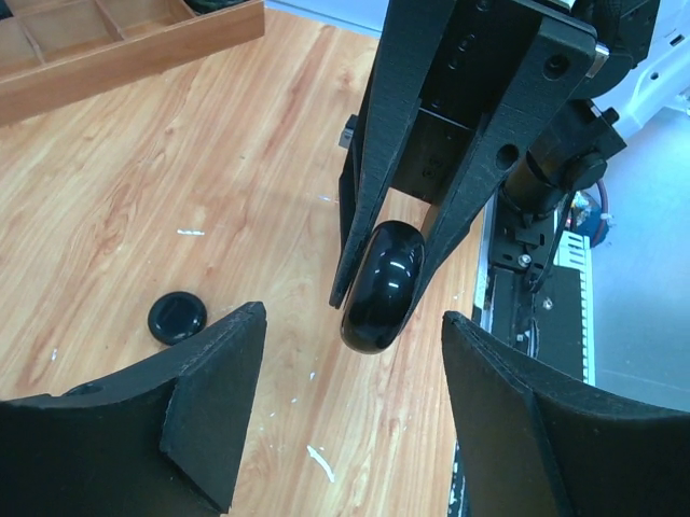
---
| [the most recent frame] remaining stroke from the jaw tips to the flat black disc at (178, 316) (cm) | 11.1 |
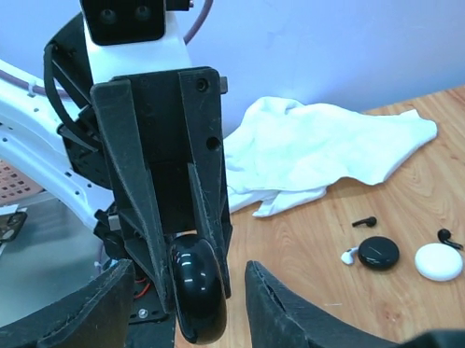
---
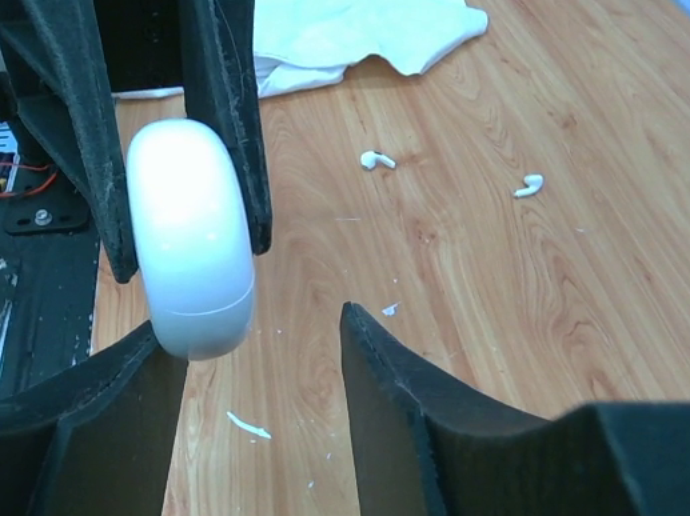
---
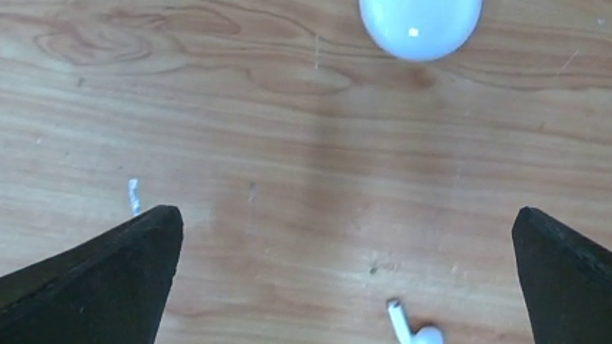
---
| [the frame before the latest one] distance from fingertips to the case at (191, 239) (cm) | 6.6 |
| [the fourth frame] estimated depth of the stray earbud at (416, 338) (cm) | 25.8 |
